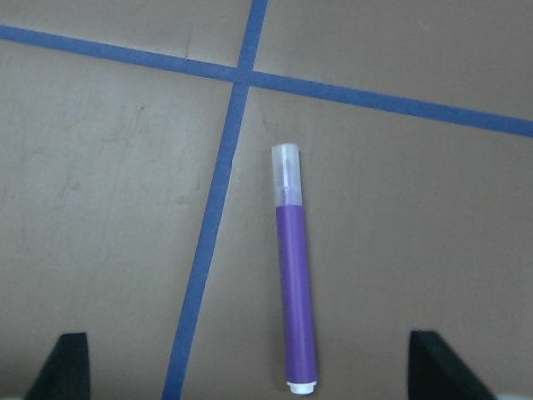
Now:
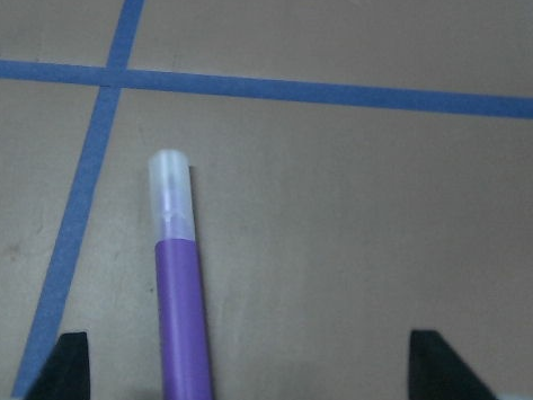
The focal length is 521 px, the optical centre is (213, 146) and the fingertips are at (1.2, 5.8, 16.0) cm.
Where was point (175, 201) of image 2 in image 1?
[290, 179]
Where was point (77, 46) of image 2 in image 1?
[215, 48]
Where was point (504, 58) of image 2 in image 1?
[527, 88]
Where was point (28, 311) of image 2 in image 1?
[194, 239]
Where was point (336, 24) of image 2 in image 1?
[409, 47]
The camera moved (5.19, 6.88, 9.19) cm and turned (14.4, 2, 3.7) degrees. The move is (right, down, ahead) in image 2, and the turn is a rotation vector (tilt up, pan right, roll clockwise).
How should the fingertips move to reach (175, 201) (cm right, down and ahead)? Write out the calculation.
In image 1: (290, 179)
Lens distortion: small
Corrected for the turn = (290, 179) rotated by (-14.4, -2, -3.7) degrees = (281, 310)
Shift in y = 310 − 201 = 109 px
Pixels from centre = 310 − 146 = 164 px
Depth = (focal length × move down − pixels from centre × move ahead) ÷ shift = (521 × 6.88 − 164 × 9.19) ÷ 109 = (3584.48 − 1507.16) ÷ 109 = 2077.32 ÷ 109 = 19.1 cm
Right of the camera = (x − centre x) × depth ÷ focal length = (175 − 213) × 19.1 ÷ 521 = -1.4 cm
Down from the camera = (y − centre y) × depth ÷ focal length = (201 − 146) × 19.1 ÷ 521 = 2.0 cm
From the fingertips = (right, down, depth) − fingertips = (-1.4, 2.0, 19.1) − (1.2, 5.8, 16.0) = (-2.6, -3.8, 3.1) cm
Between the fingers? no
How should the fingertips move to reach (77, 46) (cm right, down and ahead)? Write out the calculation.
In image 1: (215, 48)
Lens distortion: small
Corrected for the turn = (215, 48) rotated by (-14.4, -2, -3.7) degrees = (195, 181)
Shift in y = 181 − 46 = 135 px
Pixels from centre = 181 − 146 = 35 px
Depth = (focal length × move down − pixels from centre × move ahead) ÷ shift = (521 × 6.88 − 35 × 9.19) ÷ 135 = (3584.48 − 321.65) ÷ 135 = 3262.83 ÷ 135 = 24.2 cm
Right of the camera = (x − centre x) × depth ÷ focal length = (77 − 213) × 24.2 ÷ 521 = -6.3 cm
Down from the camera = (y − centre y) × depth ÷ focal length = (46 − 146) × 24.2 ÷ 521 = -4.6 cm
From the fingertips = (right, down, depth) − fingertips = (-6.3, -4.6, 24.2) − (1.2, 5.8, 16.0) = (-7.5, -10.4, 8.2) cm
Between the fingers? no
